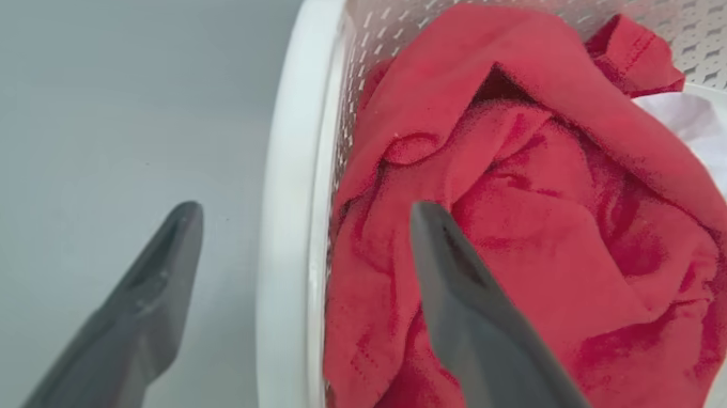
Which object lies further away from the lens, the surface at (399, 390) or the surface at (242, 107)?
the surface at (242, 107)
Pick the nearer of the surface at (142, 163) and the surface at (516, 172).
the surface at (516, 172)
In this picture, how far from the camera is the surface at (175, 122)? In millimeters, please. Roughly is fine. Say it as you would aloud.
two hundred sixty-one millimetres
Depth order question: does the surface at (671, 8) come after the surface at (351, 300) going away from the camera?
yep
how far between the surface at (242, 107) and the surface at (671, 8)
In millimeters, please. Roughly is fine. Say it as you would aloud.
one hundred ninety-six millimetres
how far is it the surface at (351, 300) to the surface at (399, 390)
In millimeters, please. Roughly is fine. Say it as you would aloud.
thirty millimetres
